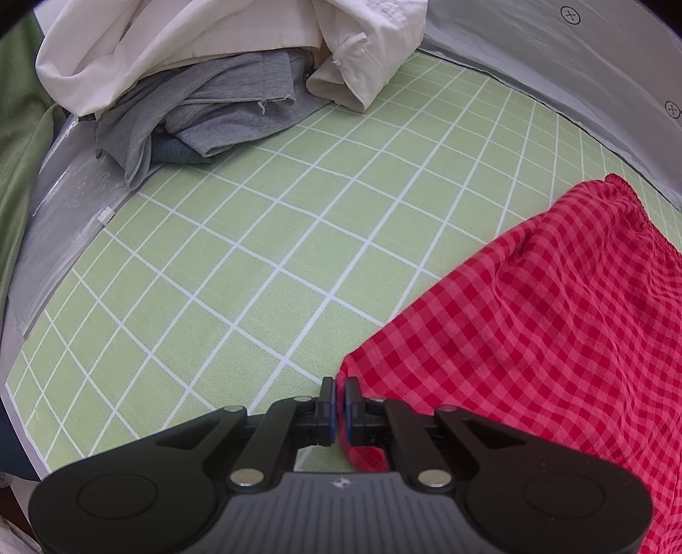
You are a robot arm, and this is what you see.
the grey garment @ (213, 111) further than 100 mm from cam
Reply YES or NO. -> YES.
Nearer to camera: the red checked shorts @ (554, 324), or the spot at (396, 432)? -> The spot at (396, 432).
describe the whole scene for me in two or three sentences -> a black gripper reaches in over a light green mat with a white grid, its fingers at the edge of a red checked piece of clothing. an off-white garment and a grey one are piled at the top left, with some green fabric along the left edge. shiny grey material surrounds parts of the mat.
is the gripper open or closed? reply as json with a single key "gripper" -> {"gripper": "closed"}
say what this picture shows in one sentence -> a robot-style gripper with its fingers at the edge of a red checked garment on a green gridded mat, with other clothes piled nearby.
Depth to the green grid mat @ (256, 256), please. -> 200 mm.
Let me know the depth of the spot at (125, 367). -> 169 mm.
